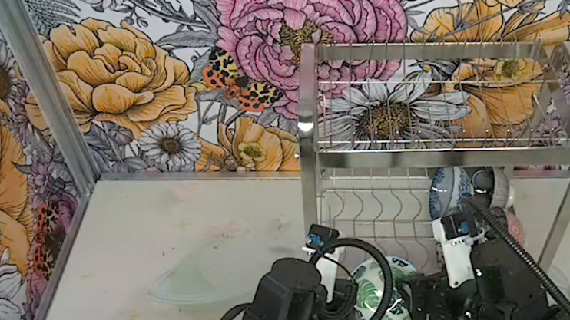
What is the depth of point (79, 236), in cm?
111.6
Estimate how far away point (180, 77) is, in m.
1.079
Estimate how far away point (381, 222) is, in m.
1.110
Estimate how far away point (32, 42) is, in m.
0.994
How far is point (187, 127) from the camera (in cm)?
116.7
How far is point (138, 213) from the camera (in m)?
1.162
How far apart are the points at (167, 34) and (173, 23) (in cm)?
2.7
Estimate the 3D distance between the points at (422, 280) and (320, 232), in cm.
14.7
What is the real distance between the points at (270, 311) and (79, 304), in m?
0.563
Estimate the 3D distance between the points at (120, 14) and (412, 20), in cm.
49.3
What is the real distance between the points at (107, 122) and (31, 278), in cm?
33.4
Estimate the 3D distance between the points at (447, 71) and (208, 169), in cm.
54.0
